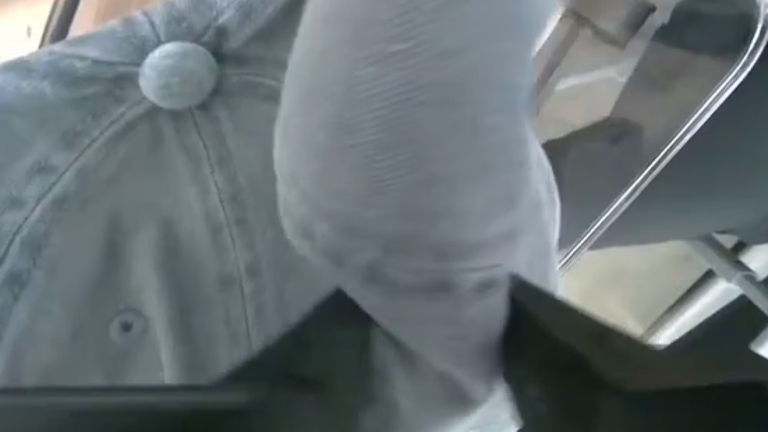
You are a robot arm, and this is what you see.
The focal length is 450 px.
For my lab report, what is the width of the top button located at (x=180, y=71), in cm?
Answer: 1.8
